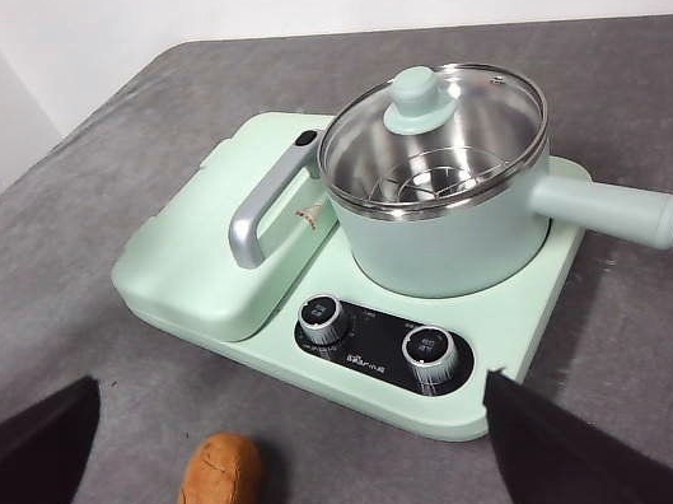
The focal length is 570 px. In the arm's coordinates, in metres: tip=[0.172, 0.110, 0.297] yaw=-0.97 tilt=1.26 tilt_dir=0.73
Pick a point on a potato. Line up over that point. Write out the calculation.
Potato: at (216, 497)
Going straight down, the gripper lands: below the picture
Offset right in the picture ≈ -0.141 m
Offset up in the picture ≈ 0.109 m
Picture right, in the arm's axes = (cos(yaw), sin(yaw)) = (cos(-0.97), sin(-0.97)) = (0.565, -0.825)
Picture up, in the arm's axes = (-sin(yaw), cos(yaw)) = (0.825, 0.565)
Move = offset right × picture right + offset up × picture up = -0.141 × (0.565, -0.825) + 0.109 × (0.825, 0.565) = (0.010, 0.178) m
Target = tip + move = (0.172, 0.110) + (0.010, 0.178) = (0.182, 0.288) m
Distance to move = √(0.010² + 0.178²) = 0.178 m
Lined up to begin with (within 0.02 m)? 0.178 ≥ 0.02, so no
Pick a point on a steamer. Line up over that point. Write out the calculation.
Steamer: at (447, 238)
Going straight down, the gripper lands: below the picture
Offset right in the picture ≈ 0.044 m
Offset up in the picture ≈ 0.211 m
Picture right, in the arm's axes = (cos(yaw), sin(yaw)) = (cos(-0.97), sin(-0.97)) = (0.565, -0.825)
Picture up, in the arm's axes = (-sin(yaw), cos(yaw)) = (0.825, 0.565)
Move = offset right × picture right + offset up × picture up = 0.044 × (0.565, -0.825) + 0.211 × (0.825, 0.565) = (0.199, 0.083) m
Target = tip + move = (0.172, 0.110) + (0.199, 0.083) = (0.371, 0.193) m
Distance to move = √(0.199² + 0.083²) = 0.216 m
Lined up to begin with (within 0.02 m)? 0.216 ≥ 0.02, so no
